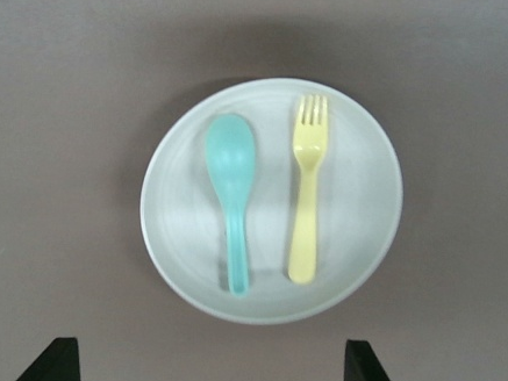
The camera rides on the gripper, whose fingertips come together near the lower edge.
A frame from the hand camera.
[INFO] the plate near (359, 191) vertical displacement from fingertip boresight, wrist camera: 51 millimeters up.
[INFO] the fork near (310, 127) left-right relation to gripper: Right.
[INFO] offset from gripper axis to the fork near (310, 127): 61 millimeters right, then 100 millimeters up.
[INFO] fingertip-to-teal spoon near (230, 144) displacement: 3 millimeters right, then 87 millimeters up, then 165 millimeters forward.
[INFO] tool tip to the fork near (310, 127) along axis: 176 millimeters.
